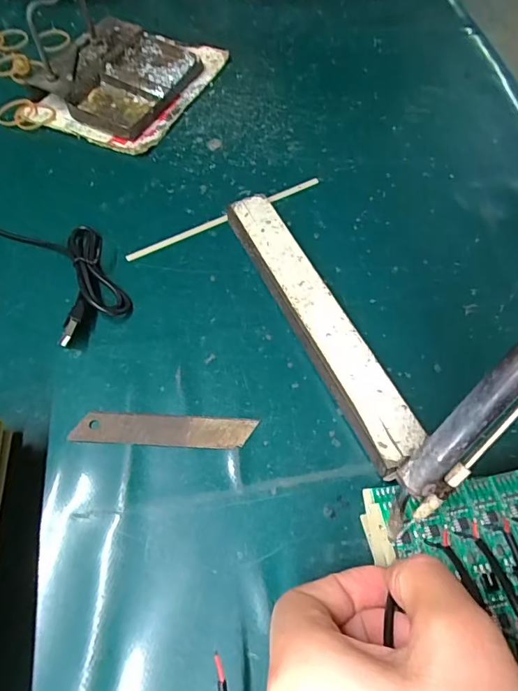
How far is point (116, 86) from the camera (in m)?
0.38
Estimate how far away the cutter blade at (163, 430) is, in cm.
25.6
